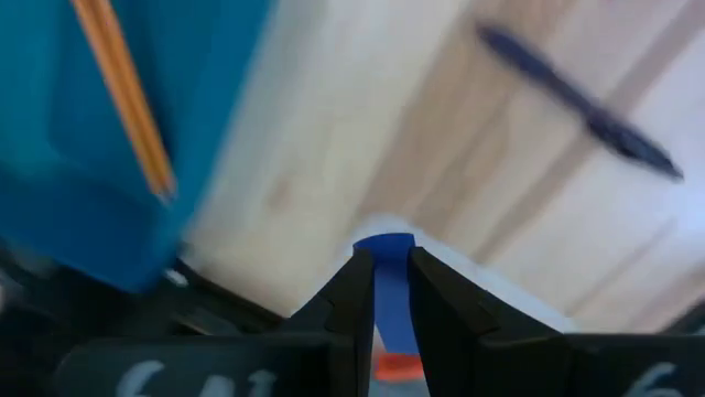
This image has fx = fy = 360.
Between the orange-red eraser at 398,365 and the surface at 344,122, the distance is 6.9 in.
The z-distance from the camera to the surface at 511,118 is 7.7 in.
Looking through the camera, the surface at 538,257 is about 9.1 in away.
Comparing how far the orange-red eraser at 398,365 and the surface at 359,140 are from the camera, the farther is the orange-red eraser at 398,365.
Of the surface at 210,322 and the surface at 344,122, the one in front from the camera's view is the surface at 344,122.
